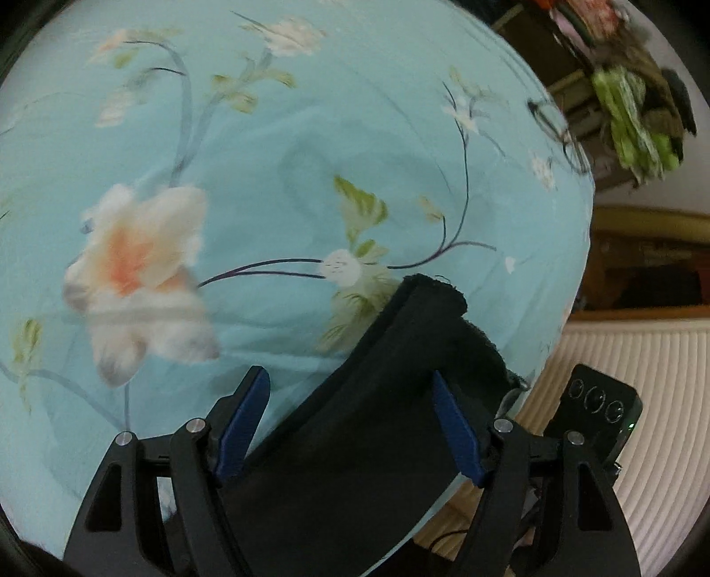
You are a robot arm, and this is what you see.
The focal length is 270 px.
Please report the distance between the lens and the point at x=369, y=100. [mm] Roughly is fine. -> 143
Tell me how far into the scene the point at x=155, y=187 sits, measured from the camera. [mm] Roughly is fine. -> 108
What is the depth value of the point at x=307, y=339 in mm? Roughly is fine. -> 131
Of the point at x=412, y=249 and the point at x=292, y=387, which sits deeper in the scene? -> point at x=412, y=249
